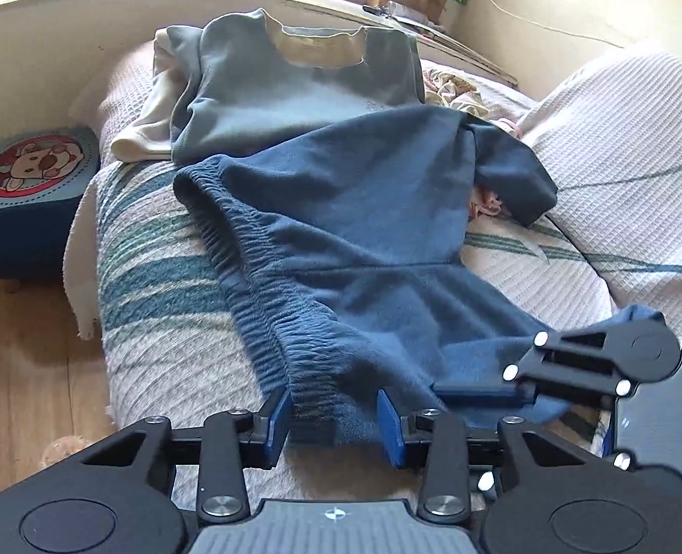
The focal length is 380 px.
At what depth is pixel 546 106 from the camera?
55.9 centimetres

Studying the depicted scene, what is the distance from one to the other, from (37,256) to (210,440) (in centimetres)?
61.2

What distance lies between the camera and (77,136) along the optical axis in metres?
0.550

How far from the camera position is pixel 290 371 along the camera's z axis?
169mm

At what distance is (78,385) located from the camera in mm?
482

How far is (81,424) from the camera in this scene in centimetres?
44.7

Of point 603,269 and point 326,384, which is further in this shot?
point 603,269

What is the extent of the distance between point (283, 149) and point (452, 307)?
0.581 feet

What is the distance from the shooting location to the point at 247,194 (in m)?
0.250

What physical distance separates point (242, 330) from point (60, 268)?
1.733ft

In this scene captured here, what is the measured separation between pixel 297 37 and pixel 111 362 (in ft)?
1.234

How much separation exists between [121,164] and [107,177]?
0.73 inches

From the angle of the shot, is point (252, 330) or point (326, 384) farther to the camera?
point (252, 330)

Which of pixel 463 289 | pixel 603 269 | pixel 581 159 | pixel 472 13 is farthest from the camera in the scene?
pixel 472 13

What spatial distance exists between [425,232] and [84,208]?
1.103ft

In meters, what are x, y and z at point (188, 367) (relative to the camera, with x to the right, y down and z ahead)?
(-0.086, 0.050, 0.198)

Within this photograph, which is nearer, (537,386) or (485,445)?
(485,445)

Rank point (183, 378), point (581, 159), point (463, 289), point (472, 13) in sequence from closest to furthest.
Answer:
point (183, 378)
point (463, 289)
point (581, 159)
point (472, 13)

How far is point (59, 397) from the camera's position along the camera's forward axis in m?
0.456

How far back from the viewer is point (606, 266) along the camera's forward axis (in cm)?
43.3

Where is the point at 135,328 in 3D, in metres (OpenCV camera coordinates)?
(-0.130, 0.031, 0.214)

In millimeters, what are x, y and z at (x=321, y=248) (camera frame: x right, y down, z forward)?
(-12, -18, 247)

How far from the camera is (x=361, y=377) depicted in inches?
6.67
